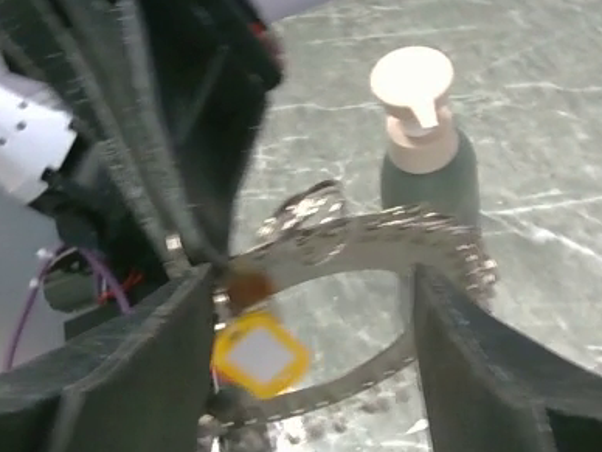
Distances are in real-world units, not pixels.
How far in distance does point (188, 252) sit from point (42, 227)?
1.795 ft

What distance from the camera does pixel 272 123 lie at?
0.65m

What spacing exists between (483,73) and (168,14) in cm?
47.8

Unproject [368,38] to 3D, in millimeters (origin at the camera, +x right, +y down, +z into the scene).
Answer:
(76, -211, 675)

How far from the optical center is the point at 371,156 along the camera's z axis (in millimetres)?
588

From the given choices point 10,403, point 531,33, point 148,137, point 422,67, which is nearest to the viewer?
point 10,403

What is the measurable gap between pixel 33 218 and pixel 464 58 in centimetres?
48.7

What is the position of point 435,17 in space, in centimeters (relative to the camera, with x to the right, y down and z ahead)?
(15.0, -23.2, 66.5)

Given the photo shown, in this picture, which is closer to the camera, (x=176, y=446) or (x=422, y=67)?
(x=176, y=446)

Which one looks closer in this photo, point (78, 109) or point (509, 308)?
point (78, 109)

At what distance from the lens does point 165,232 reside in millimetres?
161

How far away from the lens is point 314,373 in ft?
1.61

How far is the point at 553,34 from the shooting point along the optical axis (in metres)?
0.61

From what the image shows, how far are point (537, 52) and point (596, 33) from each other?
0.06 metres

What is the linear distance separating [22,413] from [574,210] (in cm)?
50.9

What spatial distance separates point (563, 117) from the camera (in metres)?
0.55

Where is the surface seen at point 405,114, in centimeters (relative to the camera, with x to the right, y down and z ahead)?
(6.0, -6.4, 34.6)

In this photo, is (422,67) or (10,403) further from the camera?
(422,67)

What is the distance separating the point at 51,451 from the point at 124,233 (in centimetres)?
48.2

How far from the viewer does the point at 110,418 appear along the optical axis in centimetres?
8.4

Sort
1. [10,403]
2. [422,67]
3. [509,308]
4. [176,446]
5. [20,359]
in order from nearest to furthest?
[10,403], [176,446], [422,67], [509,308], [20,359]

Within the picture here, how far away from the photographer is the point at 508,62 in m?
0.60

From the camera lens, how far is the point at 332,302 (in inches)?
20.46
